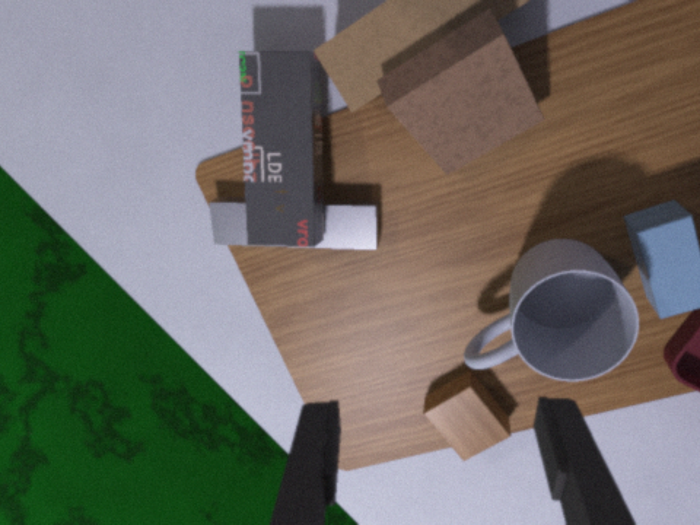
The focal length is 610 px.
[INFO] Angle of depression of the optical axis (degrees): 66°
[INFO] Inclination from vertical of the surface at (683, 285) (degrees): 90°
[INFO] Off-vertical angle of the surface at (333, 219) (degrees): 90°
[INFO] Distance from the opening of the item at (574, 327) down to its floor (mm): 63 mm
